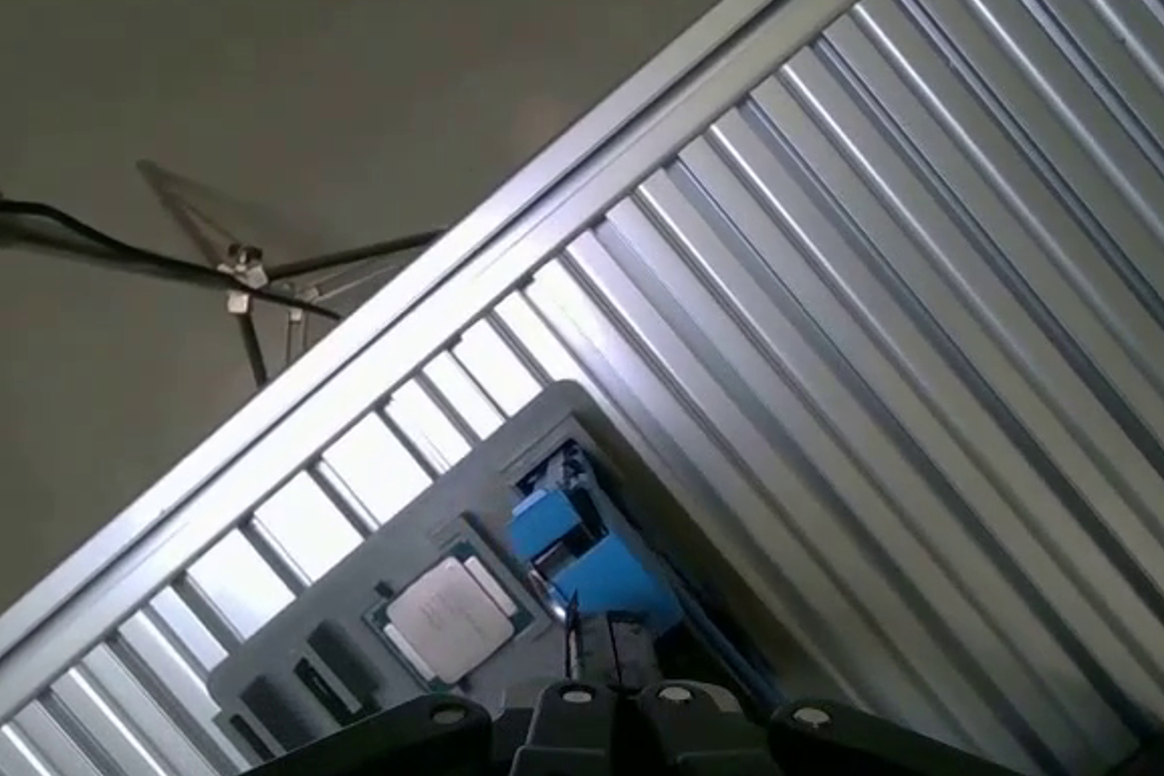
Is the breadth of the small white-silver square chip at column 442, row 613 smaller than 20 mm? no
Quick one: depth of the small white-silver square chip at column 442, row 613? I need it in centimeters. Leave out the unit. 33.0
